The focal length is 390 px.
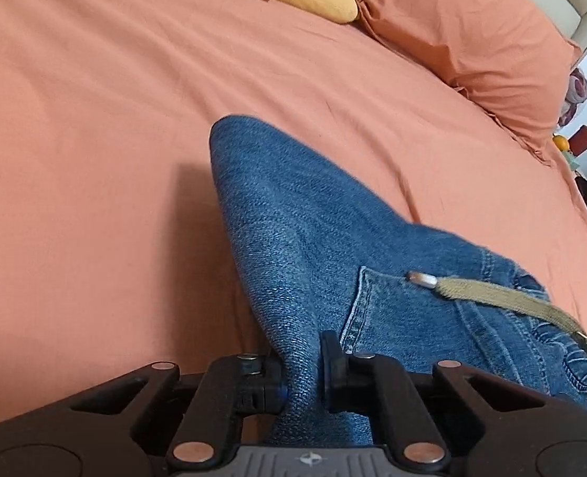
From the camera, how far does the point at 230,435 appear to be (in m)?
0.07

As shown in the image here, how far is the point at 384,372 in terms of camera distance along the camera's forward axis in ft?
0.31

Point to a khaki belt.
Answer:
(491, 301)

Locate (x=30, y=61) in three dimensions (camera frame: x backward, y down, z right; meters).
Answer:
(-0.256, -0.157, -0.230)

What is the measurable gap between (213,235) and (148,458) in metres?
0.20

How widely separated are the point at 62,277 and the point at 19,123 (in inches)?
5.16

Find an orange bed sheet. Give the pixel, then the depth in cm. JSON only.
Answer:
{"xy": [46, 103], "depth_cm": 24.2}

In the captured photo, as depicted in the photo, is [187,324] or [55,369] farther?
[187,324]

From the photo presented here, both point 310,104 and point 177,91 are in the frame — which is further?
point 310,104

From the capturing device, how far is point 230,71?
37.0 centimetres

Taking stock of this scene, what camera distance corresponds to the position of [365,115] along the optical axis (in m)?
0.45

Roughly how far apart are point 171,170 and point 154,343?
12.6cm

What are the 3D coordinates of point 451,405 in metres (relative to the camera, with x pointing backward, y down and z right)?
(-0.080, 0.039, 0.037)

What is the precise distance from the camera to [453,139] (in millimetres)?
557

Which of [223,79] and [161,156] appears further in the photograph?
[223,79]

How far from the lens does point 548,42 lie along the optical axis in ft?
2.35

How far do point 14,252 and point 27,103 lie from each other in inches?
5.22

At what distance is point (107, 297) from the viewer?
196 mm

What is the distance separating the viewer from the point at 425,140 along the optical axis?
1.645ft
